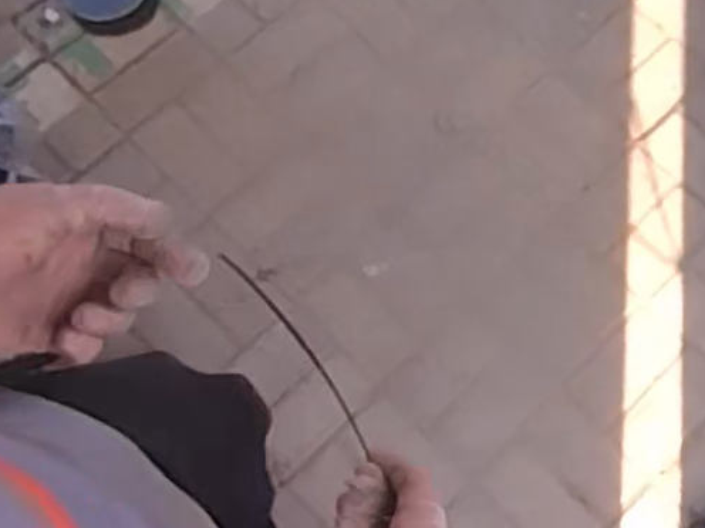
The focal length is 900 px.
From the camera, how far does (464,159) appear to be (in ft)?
4.886

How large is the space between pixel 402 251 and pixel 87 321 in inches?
38.23

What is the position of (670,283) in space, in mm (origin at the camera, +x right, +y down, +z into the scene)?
(500, 28, 1366)

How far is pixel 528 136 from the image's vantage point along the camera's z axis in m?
1.487

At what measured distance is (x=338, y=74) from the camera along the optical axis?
5.219ft

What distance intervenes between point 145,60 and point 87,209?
1200 mm

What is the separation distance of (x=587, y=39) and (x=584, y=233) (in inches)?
14.04

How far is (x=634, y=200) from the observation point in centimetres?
141.2

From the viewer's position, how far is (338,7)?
1633 mm

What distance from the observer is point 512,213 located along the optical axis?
1439 millimetres

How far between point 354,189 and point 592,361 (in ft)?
1.528

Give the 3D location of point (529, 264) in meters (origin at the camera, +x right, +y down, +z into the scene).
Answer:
(0.279, 0.000, 1.408)

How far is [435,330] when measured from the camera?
4.601ft

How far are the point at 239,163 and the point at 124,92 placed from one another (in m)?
0.233

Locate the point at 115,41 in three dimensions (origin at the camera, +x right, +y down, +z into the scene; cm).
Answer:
(-36.4, -36.0, 164.5)

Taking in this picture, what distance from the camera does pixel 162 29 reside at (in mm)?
1648

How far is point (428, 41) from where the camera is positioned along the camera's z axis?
1.588 metres
